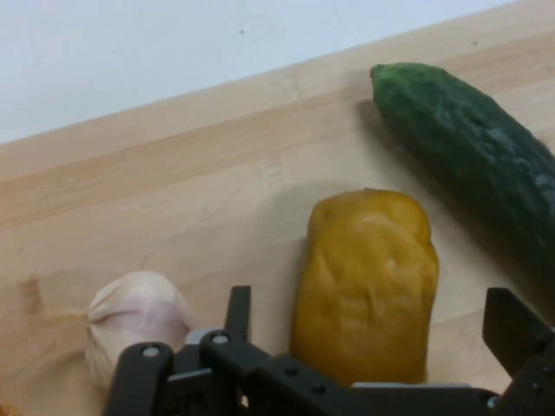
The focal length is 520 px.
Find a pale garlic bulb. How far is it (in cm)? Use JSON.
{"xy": [139, 316], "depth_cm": 20.3}
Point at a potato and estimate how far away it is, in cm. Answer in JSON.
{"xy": [366, 282], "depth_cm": 19.4}
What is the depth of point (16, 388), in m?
0.238
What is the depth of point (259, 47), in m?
0.278
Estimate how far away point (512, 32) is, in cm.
27.5
